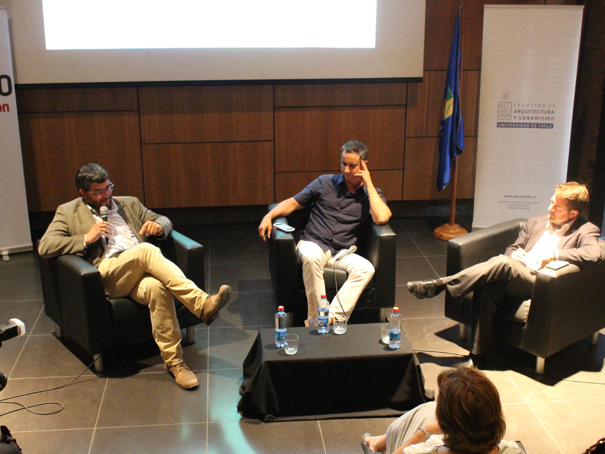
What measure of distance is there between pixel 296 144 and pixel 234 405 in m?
3.17

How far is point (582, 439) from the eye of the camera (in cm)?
307

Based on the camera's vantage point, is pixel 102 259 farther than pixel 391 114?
No

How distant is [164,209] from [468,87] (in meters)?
3.08

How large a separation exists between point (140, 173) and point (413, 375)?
11.9ft

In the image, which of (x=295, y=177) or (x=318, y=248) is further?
(x=295, y=177)

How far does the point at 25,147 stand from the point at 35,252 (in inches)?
37.3

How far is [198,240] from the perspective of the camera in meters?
5.91

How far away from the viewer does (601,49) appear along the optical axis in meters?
5.72

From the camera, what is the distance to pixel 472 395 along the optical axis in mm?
1907

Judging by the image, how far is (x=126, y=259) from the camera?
3.59 metres

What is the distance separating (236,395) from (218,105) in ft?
10.4

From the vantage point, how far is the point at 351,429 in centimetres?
316

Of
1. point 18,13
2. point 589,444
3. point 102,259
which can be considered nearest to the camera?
point 589,444

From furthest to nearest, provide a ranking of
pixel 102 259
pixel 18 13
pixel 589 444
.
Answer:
pixel 18 13, pixel 102 259, pixel 589 444

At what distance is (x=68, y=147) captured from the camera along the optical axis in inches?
229

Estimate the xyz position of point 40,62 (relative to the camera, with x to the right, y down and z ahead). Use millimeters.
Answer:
(-2199, -1378, 5500)

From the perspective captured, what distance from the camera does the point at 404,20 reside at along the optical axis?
224 inches

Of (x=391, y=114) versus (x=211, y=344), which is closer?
(x=211, y=344)

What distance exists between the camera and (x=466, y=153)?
6.19 m

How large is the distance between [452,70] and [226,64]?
1984 mm

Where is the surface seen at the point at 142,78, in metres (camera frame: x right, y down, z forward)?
(-1.38, -1.28, 5.64)

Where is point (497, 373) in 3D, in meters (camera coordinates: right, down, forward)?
(1.09, 0.82, 3.63)
